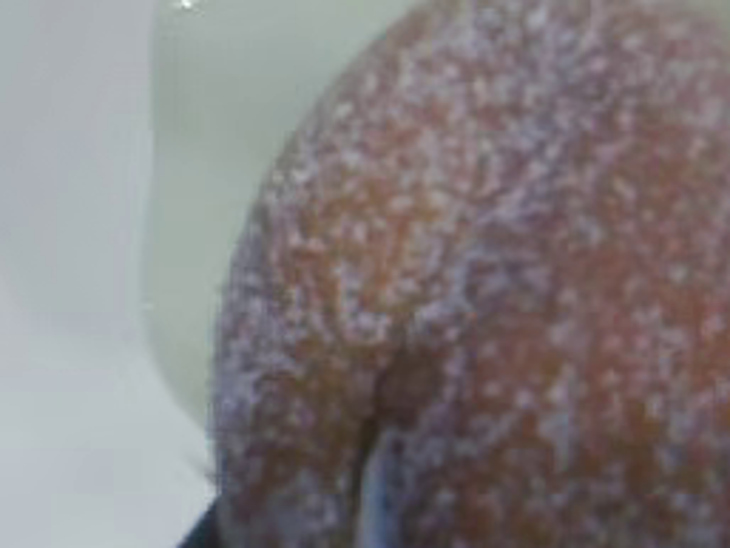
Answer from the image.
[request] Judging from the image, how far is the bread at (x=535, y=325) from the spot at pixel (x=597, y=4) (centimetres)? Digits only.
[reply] 2.9
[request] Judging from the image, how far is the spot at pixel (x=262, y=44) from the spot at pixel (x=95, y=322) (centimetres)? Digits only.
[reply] 9.2
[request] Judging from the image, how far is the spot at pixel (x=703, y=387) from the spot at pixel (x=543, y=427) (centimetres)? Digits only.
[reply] 1.1
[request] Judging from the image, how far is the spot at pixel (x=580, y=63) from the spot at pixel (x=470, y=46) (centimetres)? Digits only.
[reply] 0.9
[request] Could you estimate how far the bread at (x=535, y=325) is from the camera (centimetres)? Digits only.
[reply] 8.9
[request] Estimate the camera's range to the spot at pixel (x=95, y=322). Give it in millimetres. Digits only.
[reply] 366
